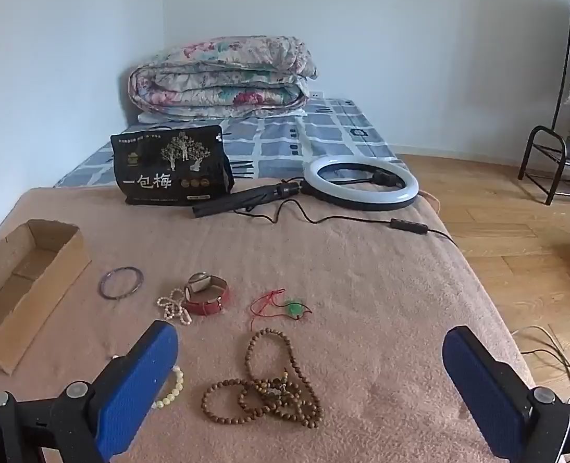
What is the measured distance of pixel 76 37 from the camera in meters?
0.738

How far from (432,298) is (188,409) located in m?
0.333

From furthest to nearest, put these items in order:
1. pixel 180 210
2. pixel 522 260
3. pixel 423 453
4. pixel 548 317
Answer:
pixel 522 260
pixel 548 317
pixel 180 210
pixel 423 453

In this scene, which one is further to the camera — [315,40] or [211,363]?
[315,40]

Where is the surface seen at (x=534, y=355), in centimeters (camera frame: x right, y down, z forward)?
(67.0, 34.2, 62.7)

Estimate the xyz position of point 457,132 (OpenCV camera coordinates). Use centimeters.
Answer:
(102.5, -59.7, 165.4)

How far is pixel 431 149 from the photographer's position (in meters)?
1.726

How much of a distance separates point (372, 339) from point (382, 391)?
7.0 centimetres

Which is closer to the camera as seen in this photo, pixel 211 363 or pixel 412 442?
pixel 412 442

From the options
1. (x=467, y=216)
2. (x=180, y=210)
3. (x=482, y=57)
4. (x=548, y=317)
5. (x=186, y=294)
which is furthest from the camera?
(x=482, y=57)

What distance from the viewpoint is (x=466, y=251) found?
3.375 ft

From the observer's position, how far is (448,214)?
1.232 meters

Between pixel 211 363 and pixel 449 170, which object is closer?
pixel 211 363

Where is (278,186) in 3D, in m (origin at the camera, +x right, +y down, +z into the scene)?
(-0.013, -0.088, 0.621)

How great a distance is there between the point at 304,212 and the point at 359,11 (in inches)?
53.72

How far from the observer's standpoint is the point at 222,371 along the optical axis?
0.317 meters

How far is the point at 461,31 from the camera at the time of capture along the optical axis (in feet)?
4.321

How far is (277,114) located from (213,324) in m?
1.021

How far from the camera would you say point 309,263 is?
0.468 m

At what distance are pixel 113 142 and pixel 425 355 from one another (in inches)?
24.94

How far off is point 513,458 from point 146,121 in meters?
1.397

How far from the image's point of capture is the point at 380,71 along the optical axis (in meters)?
1.499

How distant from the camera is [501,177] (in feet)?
5.121
